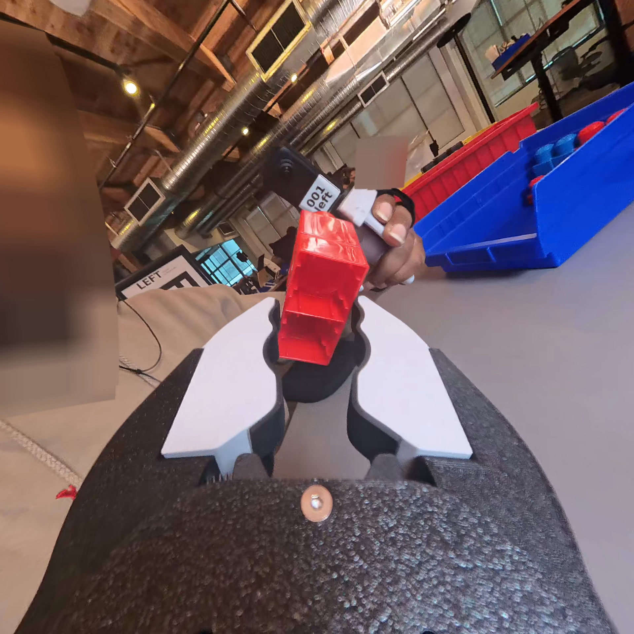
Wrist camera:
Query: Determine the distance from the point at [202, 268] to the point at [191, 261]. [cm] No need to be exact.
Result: roughly 4 cm
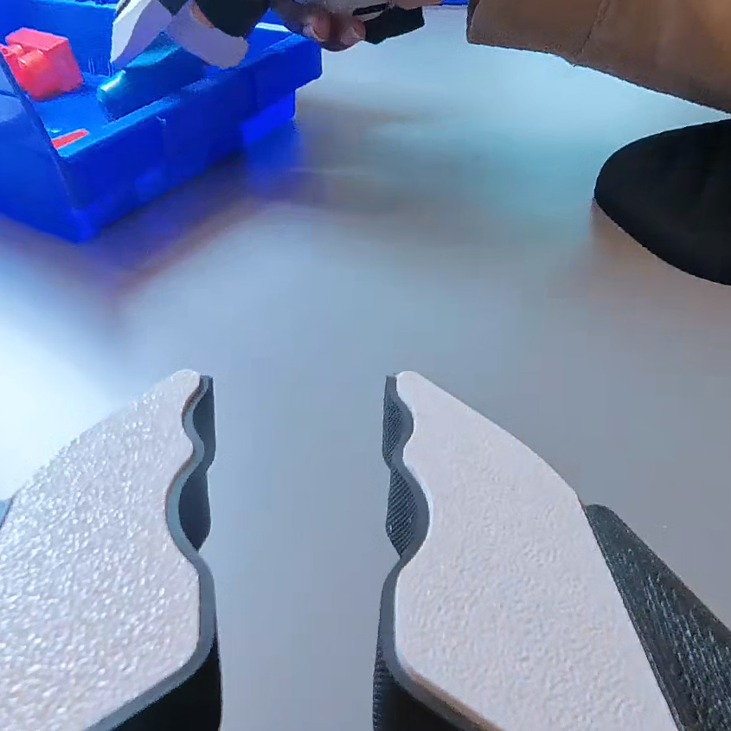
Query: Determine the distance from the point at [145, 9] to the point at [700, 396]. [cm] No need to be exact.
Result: roughly 30 cm
